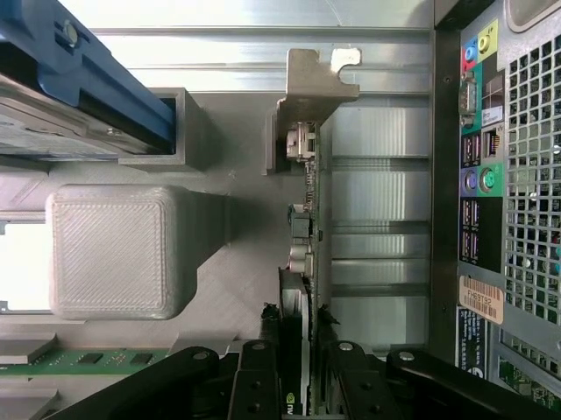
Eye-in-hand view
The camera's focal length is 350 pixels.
Tell me the distance between point [548, 241] and the computer case @ [526, 175]. I need it in centimetres.

approx. 3.0 cm

Determine the distance from the upright gpu @ [302, 227] to point [305, 400]. I need it in centimetres.

approx. 6.7 cm

Please report the distance between the lens and the upright gpu @ [302, 227]. I need it in centimetres.

approx. 14.6 cm

